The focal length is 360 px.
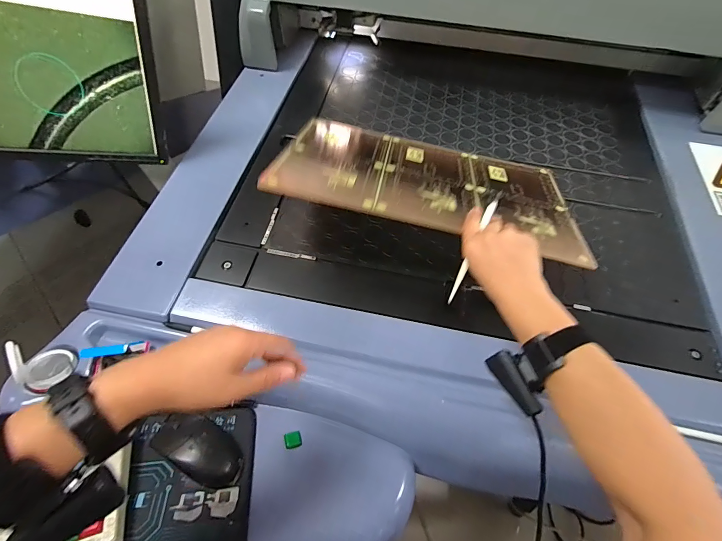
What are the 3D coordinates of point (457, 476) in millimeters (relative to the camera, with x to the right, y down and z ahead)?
(125, 268, 470)

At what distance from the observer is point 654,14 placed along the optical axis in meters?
0.741

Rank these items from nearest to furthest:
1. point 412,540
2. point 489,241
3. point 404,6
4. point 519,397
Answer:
1. point 519,397
2. point 489,241
3. point 404,6
4. point 412,540

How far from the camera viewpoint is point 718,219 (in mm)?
646

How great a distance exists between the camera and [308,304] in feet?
1.760

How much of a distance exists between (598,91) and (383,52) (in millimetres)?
507

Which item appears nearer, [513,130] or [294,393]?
[294,393]

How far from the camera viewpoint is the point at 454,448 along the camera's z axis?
478 millimetres

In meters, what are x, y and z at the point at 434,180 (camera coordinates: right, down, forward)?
(0.117, -0.144, 0.577)

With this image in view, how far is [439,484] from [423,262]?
0.863m

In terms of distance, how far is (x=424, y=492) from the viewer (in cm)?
110.5

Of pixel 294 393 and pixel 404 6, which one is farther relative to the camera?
pixel 404 6

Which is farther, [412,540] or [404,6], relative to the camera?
[412,540]

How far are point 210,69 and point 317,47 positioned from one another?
540 mm

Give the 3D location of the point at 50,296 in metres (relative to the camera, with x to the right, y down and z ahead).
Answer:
(-0.807, 0.069, 0.939)

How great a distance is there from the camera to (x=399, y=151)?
642 millimetres

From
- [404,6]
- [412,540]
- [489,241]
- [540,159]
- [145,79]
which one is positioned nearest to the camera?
[489,241]

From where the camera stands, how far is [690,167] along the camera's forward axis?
69.7cm

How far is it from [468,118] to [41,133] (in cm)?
77.7

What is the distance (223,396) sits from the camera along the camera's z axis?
28.8 centimetres

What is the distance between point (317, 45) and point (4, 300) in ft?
3.126

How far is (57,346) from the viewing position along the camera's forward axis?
0.484 metres

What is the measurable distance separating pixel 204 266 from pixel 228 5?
927 mm
